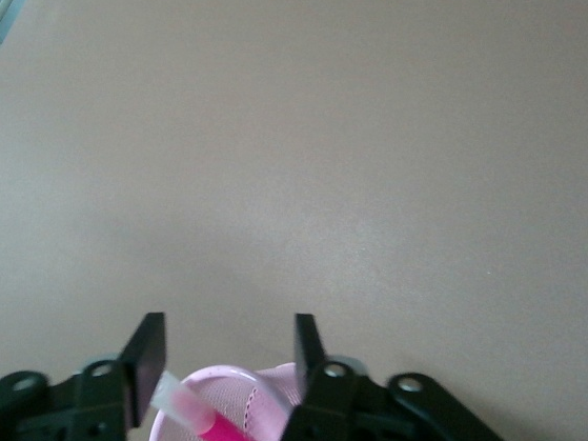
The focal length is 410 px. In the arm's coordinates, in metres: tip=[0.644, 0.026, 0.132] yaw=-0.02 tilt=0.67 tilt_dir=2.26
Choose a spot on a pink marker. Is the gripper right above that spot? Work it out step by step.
Pink marker: at (196, 416)
Going straight down, the gripper lands at: (331, 357)
Error right in the picture: about -0.036 m
Error up in the picture: about -0.028 m
Picture right, in the arm's axes = (cos(yaw), sin(yaw)) = (cos(-0.02), sin(-0.02)) = (1.000, -0.020)
Picture up, in the arm's axes = (-sin(yaw), cos(yaw)) = (0.020, 1.000)
Move = error right * picture right + error up * picture up = -0.036 * (1.000, -0.020) + (-0.028) * (0.020, 1.000) = (-0.037, -0.027) m
Goal = tip + move = (0.644, 0.026) + (-0.037, -0.027) = (0.607, -0.001) m
Distance to move = sqrt((-0.037)^2 + (-0.027)^2) = 0.046 m
Lined up (within 0.02 m)? 0.046 >= 0.02, so no
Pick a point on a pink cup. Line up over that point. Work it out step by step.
Pink cup: at (262, 389)
Going straight down, the gripper lands at: (331, 357)
Error right in the picture: about -0.009 m
Error up in the picture: about -0.016 m
Picture right, in the arm's axes = (cos(yaw), sin(yaw)) = (cos(-0.02), sin(-0.02)) = (1.000, -0.020)
Picture up, in the arm's axes = (-sin(yaw), cos(yaw)) = (0.020, 1.000)
Move = error right * picture right + error up * picture up = -0.009 * (1.000, -0.020) + (-0.016) * (0.020, 1.000) = (-0.009, -0.016) m
Goal = tip + move = (0.644, 0.026) + (-0.009, -0.016) = (0.635, 0.010) m
Distance to move = sqrt((-0.009)^2 + (-0.016)^2) = 0.018 m
Lined up before moving (within 0.02 m)? 0.018 < 0.02, so yes
